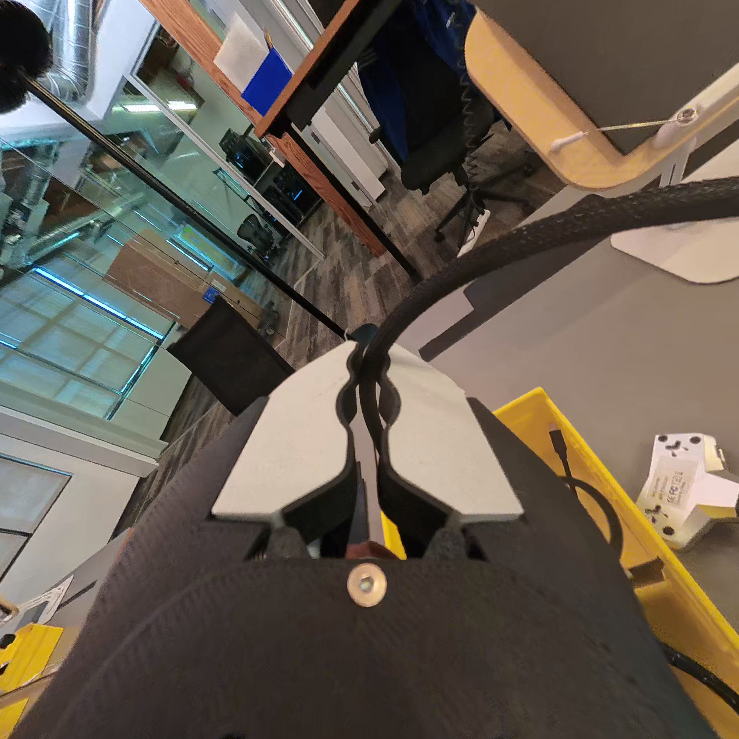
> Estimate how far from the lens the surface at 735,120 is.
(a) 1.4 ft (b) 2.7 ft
a
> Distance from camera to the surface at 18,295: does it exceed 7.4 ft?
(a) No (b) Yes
b
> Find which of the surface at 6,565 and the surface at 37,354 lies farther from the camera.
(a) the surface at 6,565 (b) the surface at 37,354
b
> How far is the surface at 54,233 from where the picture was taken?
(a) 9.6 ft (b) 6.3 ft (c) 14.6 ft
c
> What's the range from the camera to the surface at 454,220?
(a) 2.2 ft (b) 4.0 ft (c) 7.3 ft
c
